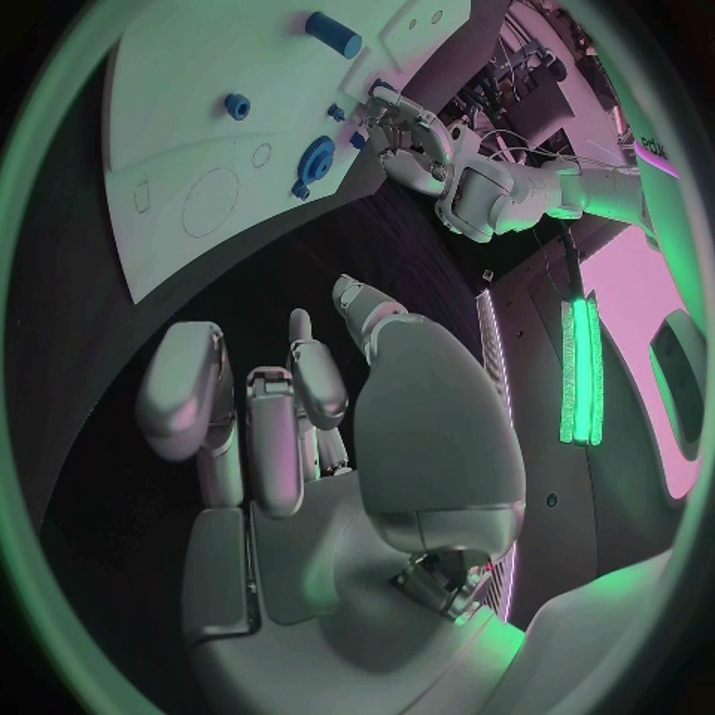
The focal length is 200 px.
Checking the spot at pixel (340, 175) against the blue gear at (315, 158), the one with less depth is the blue gear at (315, 158).
The scene depth at the spot at pixel (528, 282) is 177cm.
The nearer to the camera, of the spot at pixel (511, 319) and the spot at pixel (318, 164), is the spot at pixel (318, 164).
The spot at pixel (271, 189) appears at a camera distance of 21cm.
From the lens, the spot at pixel (318, 198) is about 34cm away.
The distance from the camera to the spot at pixel (285, 151) comes out to 17cm.
